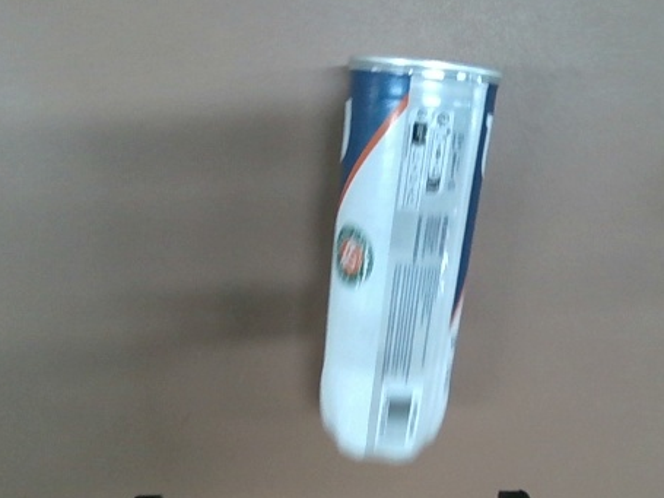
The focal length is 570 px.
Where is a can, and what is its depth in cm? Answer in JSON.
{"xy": [416, 114], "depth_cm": 23.8}
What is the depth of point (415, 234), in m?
0.258
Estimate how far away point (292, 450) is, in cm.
39.0
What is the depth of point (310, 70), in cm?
30.4
